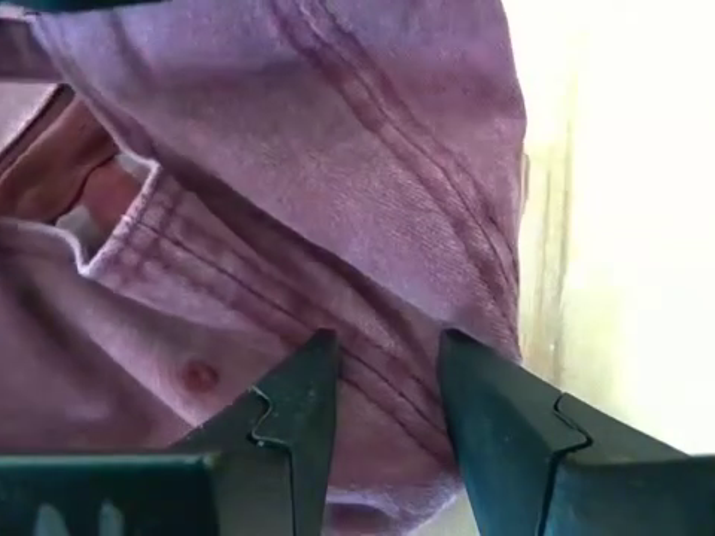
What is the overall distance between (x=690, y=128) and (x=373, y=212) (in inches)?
3.15

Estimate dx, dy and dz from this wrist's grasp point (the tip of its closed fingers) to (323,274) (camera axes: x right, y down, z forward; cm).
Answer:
(-1.7, -1.9, 0.3)

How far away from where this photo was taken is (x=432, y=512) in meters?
0.103

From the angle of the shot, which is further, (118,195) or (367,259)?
(118,195)

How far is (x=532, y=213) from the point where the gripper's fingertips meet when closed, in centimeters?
4.7

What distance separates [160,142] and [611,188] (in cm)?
11.0

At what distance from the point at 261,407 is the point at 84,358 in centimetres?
8.0

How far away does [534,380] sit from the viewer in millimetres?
80

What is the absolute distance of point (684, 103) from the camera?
0.117m

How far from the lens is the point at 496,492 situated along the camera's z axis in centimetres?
7.6

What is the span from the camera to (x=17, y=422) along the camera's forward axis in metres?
0.124

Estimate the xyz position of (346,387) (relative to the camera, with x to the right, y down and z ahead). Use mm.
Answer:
(-2, 26, 105)

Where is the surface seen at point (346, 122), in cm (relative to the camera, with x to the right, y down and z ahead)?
(-0.2, -3.2, 10.8)

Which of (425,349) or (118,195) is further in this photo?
(118,195)

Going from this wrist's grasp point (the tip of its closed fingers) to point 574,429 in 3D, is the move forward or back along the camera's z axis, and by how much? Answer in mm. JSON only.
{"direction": "back", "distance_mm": 45}

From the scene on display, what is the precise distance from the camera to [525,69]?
0.126 metres

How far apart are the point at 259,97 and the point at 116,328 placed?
0.218 feet

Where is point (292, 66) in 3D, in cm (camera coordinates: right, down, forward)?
(-1.5, -4.6, 10.9)

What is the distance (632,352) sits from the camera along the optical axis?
10.4 centimetres

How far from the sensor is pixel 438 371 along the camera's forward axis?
0.352 feet

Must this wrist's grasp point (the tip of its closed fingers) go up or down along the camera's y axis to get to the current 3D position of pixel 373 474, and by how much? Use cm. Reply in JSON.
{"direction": "down", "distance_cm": 2.4}

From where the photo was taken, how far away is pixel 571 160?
0.118 meters

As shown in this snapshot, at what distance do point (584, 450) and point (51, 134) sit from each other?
0.509 ft

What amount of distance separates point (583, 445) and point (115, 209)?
0.121 meters
